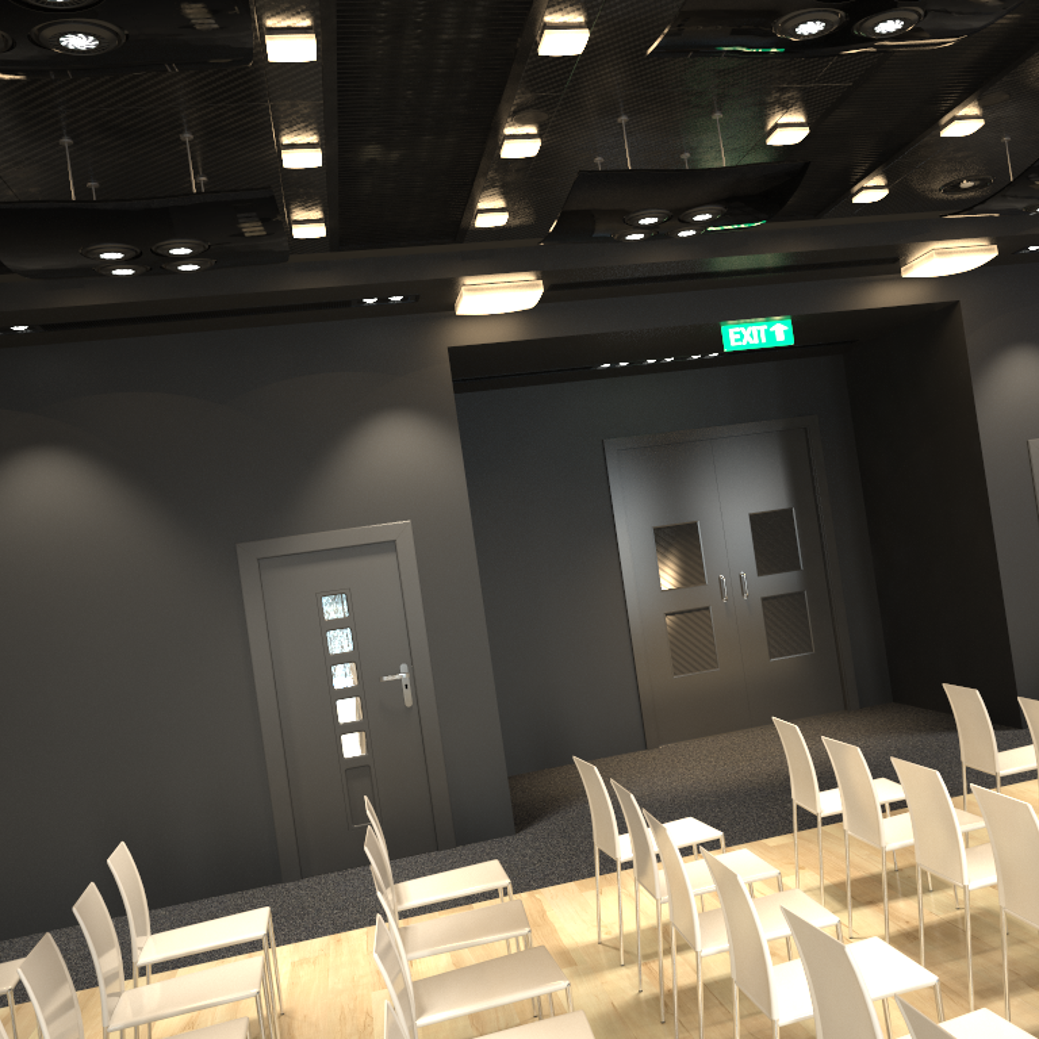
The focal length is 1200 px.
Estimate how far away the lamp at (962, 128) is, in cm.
604.9
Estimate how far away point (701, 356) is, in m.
10.10
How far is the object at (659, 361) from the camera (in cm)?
1000.4
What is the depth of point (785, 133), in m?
5.76
